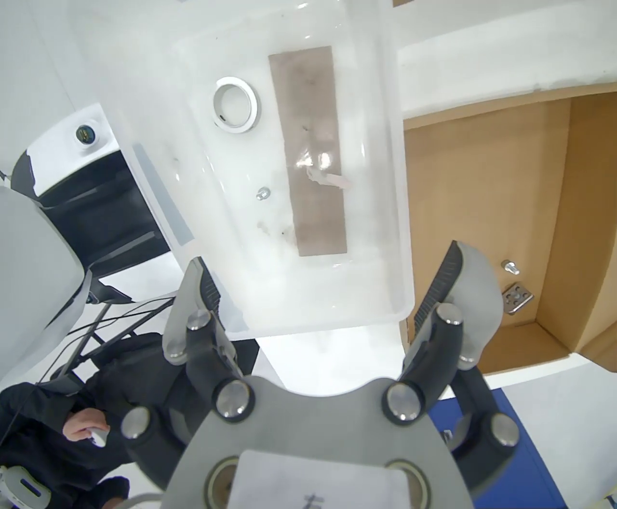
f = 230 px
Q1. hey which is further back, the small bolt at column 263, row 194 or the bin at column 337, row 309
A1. In this photo, of the small bolt at column 263, row 194 and the bin at column 337, row 309, the more distant one is the bin.

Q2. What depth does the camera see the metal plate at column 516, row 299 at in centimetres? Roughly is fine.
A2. From where the picture was taken, the metal plate at column 516, row 299 is about 30 cm away.

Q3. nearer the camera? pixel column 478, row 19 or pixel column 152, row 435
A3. Pixel column 478, row 19 and pixel column 152, row 435 differ in depth, and the closer of them is pixel column 152, row 435.

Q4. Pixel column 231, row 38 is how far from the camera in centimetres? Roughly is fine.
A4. Pixel column 231, row 38 appears at a camera distance of 20 cm.

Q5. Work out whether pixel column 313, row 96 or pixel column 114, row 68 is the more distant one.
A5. Measured from the camera, the farther of pixel column 313, row 96 and pixel column 114, row 68 is pixel column 313, row 96.

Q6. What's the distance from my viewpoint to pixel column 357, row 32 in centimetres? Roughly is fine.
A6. Along the camera's viewing axis, pixel column 357, row 32 is 20 cm out.

